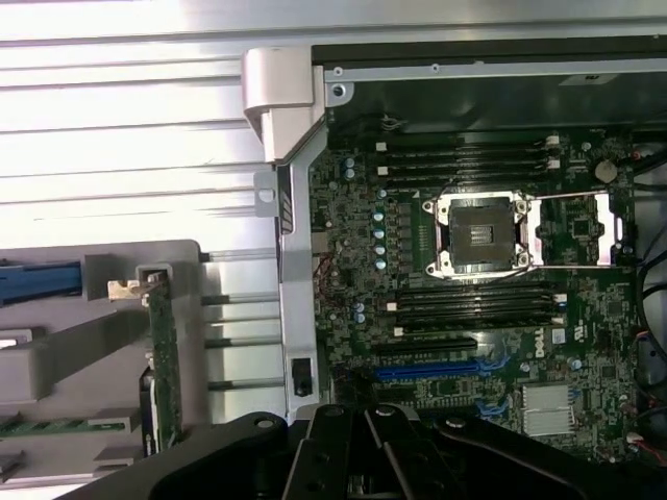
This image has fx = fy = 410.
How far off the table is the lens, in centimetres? Around 37.6 centimeters
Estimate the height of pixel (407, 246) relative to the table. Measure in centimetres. Around 2.2 centimeters
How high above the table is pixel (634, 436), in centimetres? Around 1.6 centimeters
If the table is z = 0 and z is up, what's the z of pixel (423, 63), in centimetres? Around 16.6 centimeters
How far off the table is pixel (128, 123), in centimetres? Around 0.0 centimeters
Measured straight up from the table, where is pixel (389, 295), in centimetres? Around 1.9 centimeters
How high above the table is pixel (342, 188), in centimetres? Around 1.7 centimeters
